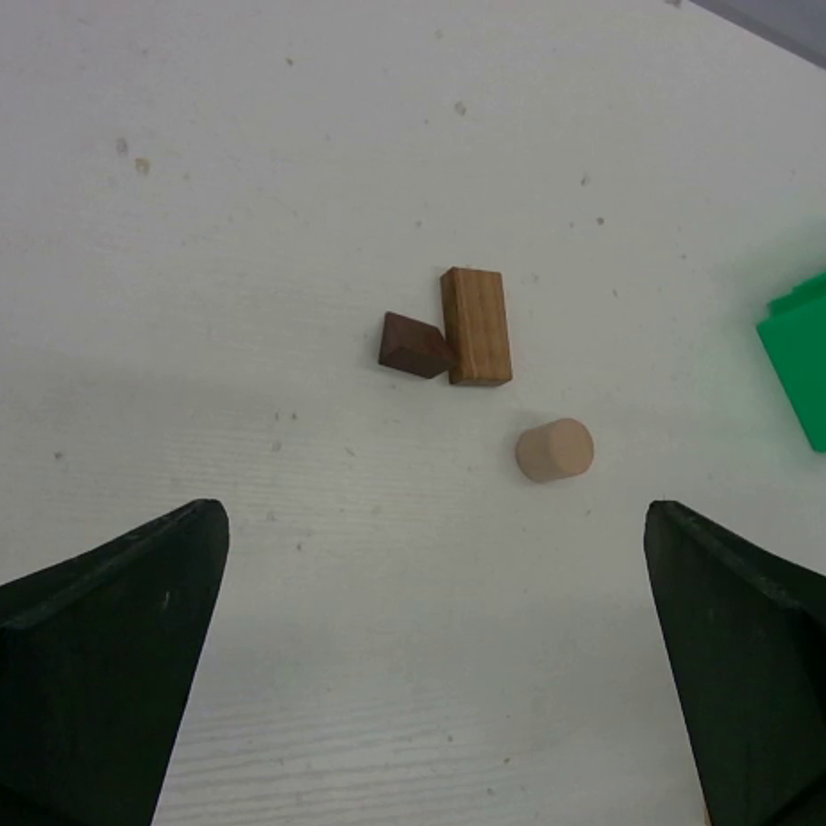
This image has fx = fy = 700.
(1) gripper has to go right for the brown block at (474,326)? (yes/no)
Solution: yes
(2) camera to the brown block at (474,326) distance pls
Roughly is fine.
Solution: 35 cm
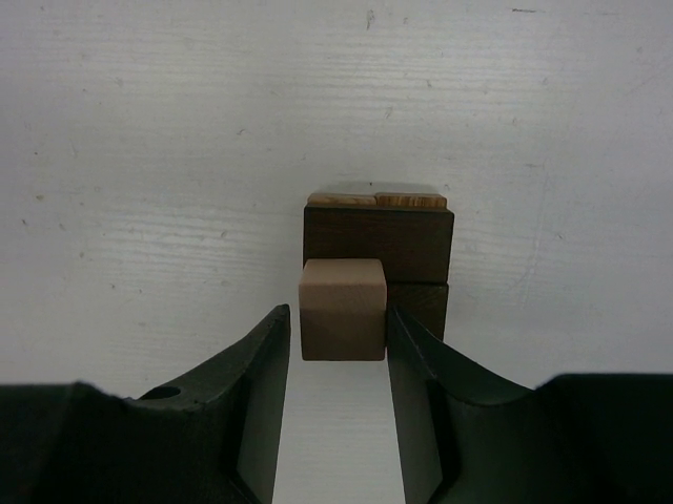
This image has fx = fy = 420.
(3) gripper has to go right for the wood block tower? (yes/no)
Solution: yes
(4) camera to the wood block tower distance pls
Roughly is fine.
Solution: 16 cm
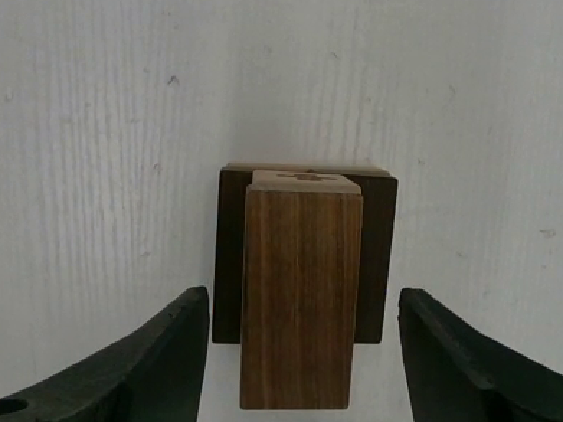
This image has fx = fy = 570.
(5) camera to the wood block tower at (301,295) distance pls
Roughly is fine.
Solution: 15 cm
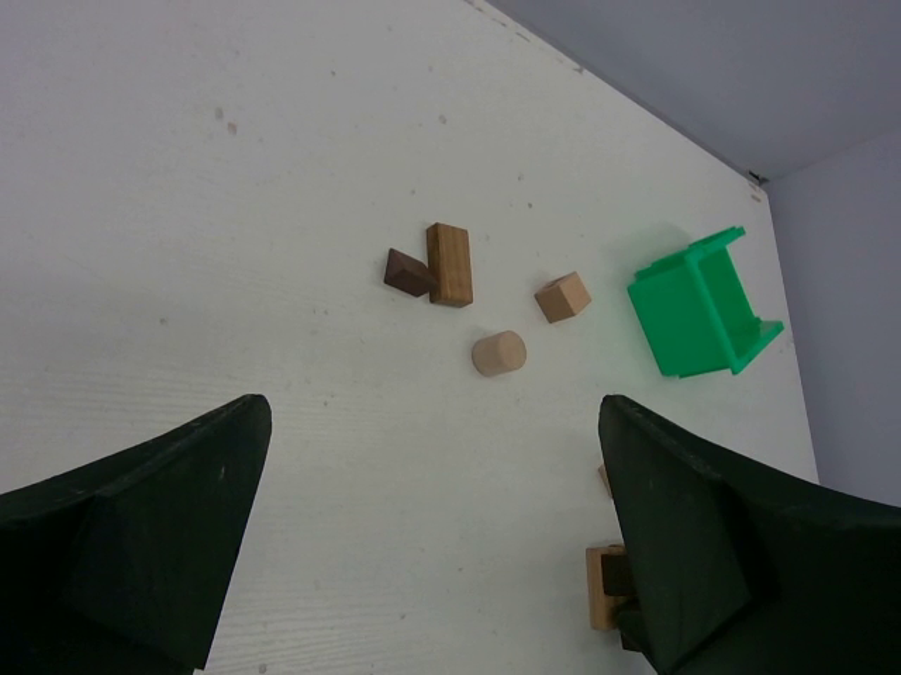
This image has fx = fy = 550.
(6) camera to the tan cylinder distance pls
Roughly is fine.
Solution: 40 cm
